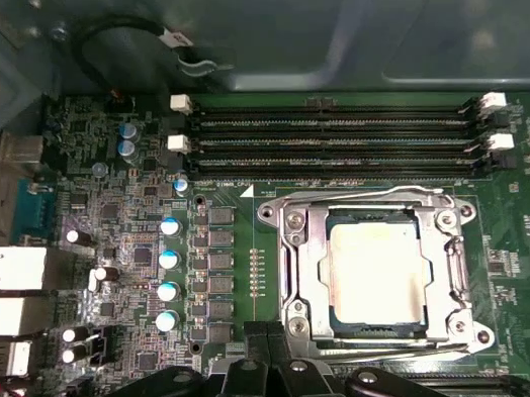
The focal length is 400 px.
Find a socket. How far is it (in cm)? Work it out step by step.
Pixel: (372, 271)
Edges: (282, 280), (466, 270)
Apparent size = √((466 - 282)² + (280 - 270)²) = 184 px
True size ≈ 8.2 cm
Distance from the camera = focal length · true size / apparent size = 400 · 8.2 / 184 = 17.8 cm
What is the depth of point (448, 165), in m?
0.19
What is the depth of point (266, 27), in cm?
16.3
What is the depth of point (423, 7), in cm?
14.8
